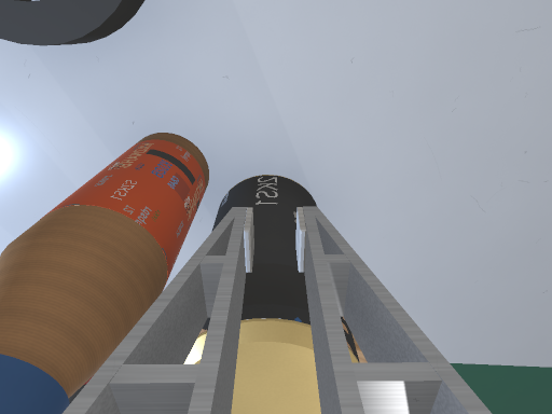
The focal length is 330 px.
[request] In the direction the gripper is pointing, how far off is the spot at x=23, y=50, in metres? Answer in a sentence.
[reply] For the fingertips to be even with the spot at x=23, y=50, the arm must advance 0.094 metres.
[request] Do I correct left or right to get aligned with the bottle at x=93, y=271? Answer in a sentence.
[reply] Relative to the end effector, the bottle at x=93, y=271 falls on the left.
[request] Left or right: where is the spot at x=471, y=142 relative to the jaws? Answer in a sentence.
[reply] Relative to the gripper, the spot at x=471, y=142 is on the right.
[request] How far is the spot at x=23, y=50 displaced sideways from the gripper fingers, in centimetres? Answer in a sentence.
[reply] The lateral shift required before the jaws line up with the spot at x=23, y=50 is 12.9 centimetres to the left.
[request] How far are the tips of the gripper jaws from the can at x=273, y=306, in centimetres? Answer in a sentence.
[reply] From the fingertips, the distance to the can at x=273, y=306 comes to 2.5 centimetres.
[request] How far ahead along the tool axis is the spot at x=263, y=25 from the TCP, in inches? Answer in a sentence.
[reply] For the fingertips to be even with the spot at x=263, y=25, the arm must advance 3.7 inches.
